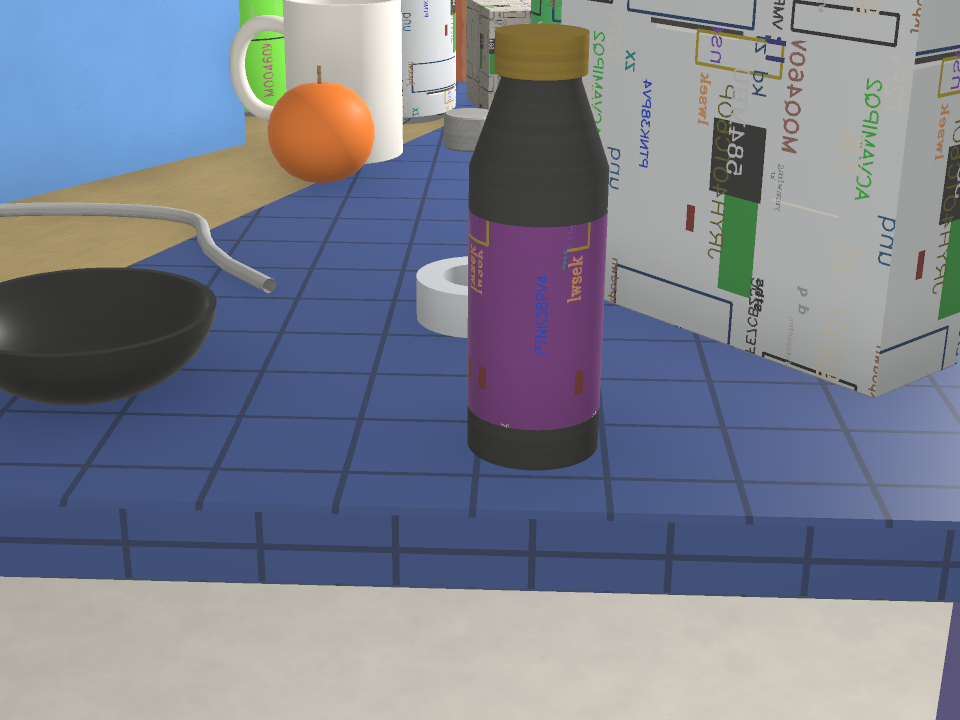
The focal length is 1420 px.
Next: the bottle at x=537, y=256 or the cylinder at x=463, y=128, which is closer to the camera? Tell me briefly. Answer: Closer: the bottle
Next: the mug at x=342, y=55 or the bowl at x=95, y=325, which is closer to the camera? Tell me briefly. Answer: Closer: the bowl
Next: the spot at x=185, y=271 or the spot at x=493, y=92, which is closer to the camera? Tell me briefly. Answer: Closer: the spot at x=185, y=271
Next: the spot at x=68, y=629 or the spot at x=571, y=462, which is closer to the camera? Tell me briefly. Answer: Closer: the spot at x=571, y=462
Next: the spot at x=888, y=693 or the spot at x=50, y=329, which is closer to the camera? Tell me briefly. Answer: Closer: the spot at x=50, y=329
